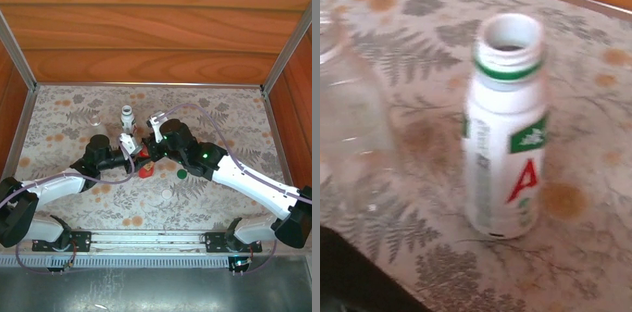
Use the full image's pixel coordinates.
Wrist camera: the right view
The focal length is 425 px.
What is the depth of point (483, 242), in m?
0.385
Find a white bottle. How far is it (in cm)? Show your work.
Location: (507, 143)
Opposite edges: (463, 122), (547, 128)
Apparent size = √((547 - 463)² + (128 - 122)²) = 84 px
Physical size ≈ 5.3 cm
Distance from the camera = focal length × physical size / apparent size = 425 × 5.3 / 84 = 26.8 cm
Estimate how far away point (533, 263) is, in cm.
36.9
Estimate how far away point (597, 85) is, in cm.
46.3
